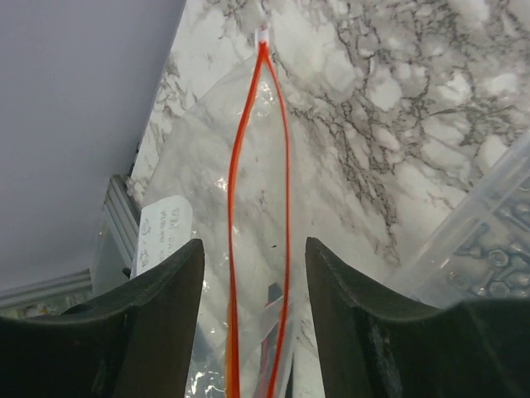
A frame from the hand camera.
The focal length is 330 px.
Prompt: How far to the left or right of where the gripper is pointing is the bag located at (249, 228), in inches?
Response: 0.5 in left

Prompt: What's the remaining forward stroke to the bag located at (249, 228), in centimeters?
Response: 11.8 cm

